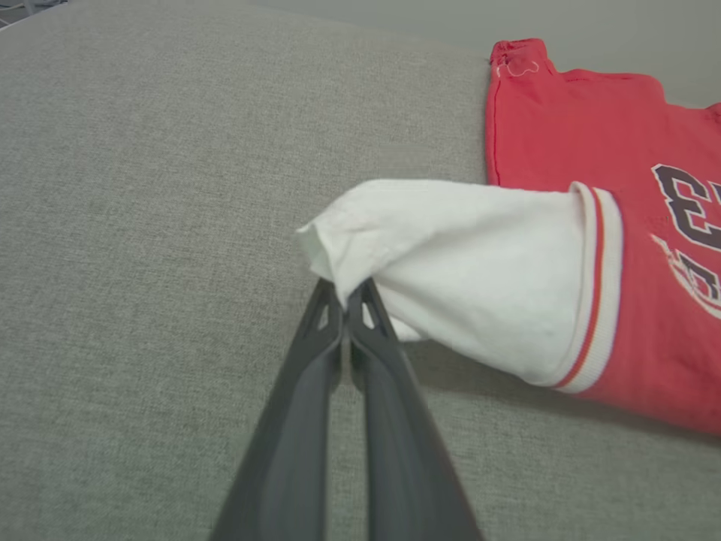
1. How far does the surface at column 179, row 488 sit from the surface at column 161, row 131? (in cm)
18.5 cm
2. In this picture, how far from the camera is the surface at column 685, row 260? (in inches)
8.8 in
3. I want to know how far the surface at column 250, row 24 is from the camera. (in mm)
315 mm
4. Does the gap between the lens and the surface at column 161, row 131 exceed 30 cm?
No
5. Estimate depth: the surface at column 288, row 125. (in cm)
22.5 cm
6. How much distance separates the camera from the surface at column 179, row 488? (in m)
0.123 m
